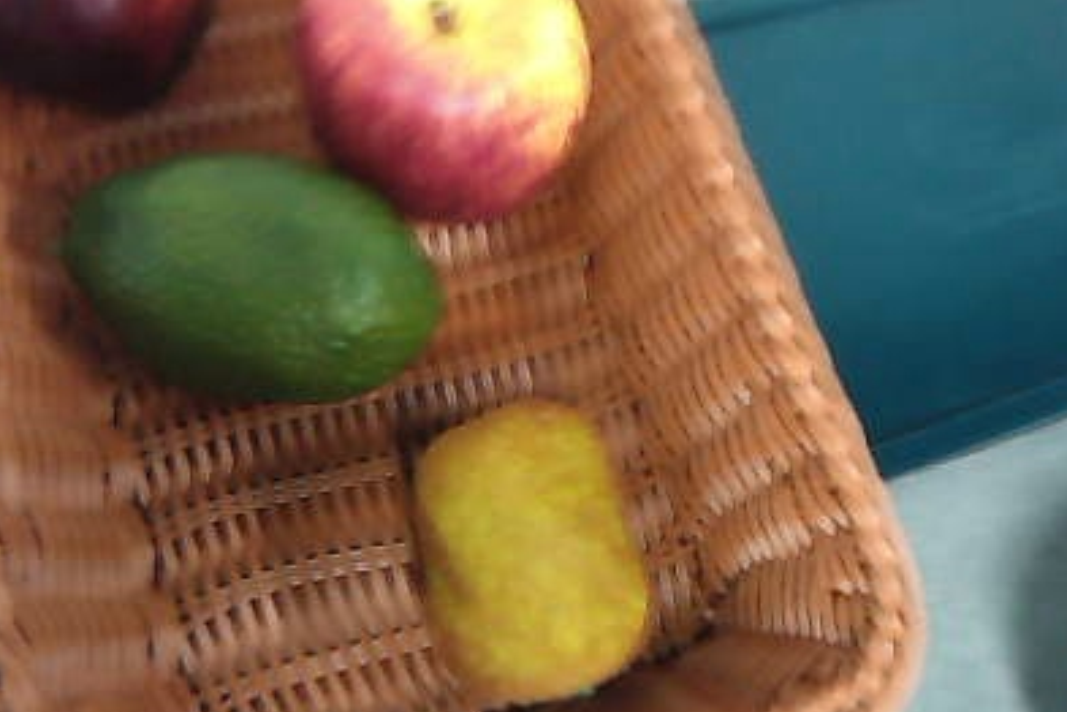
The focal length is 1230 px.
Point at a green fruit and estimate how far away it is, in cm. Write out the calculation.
Position in the image: (259, 275)
Endpoints: (77, 278), (435, 278)
Span in the image = 435 - 77 = 358 px
True span: about 7.8 cm
Depth = focal length * true span / span in the image = 1230 * 7.8 / 358 = 26.8 cm
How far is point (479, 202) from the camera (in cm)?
30.5
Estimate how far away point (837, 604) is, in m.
0.29
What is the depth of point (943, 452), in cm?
36.3
